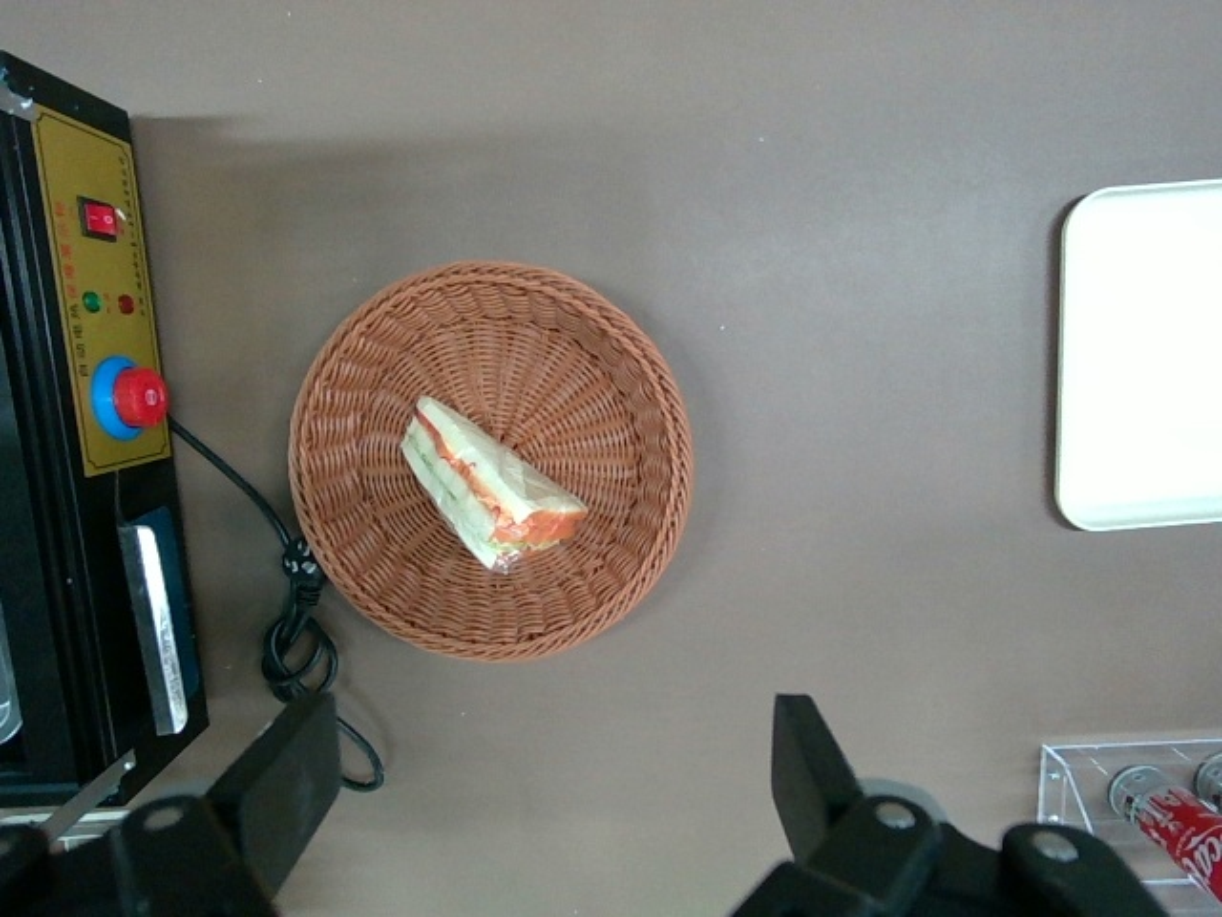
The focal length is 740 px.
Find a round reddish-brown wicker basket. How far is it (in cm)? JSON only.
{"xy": [365, 554], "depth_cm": 56.5}
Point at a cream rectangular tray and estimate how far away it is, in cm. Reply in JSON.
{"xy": [1146, 354], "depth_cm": 57.7}
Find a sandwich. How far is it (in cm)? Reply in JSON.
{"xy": [489, 486], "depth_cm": 48.3}
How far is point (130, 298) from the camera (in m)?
0.525
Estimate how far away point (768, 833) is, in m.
0.645
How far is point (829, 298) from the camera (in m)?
0.571
